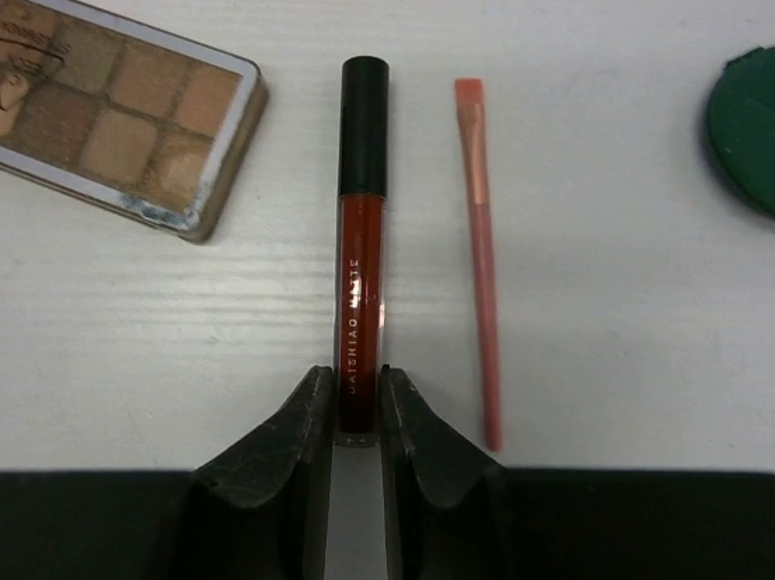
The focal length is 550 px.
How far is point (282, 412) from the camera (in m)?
0.108
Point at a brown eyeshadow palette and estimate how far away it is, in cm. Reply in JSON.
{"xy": [81, 105], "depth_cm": 15.6}
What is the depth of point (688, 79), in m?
0.156
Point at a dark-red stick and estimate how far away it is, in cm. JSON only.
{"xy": [359, 238], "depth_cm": 14.3}
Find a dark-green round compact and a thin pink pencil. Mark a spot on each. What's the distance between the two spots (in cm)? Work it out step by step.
Dark-green round compact: at (767, 133), depth ≈ 14.7 cm
Thin pink pencil: at (478, 252), depth ≈ 15.3 cm
Offset across the image ≈ 8.3 cm
Depth offset = 15.3 - 14.7 = 0.6 cm
Distance = √(offset across the image² + depth offset²) = √(8.3² + 0.6²) = 8.3 cm
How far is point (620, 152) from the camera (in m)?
0.155
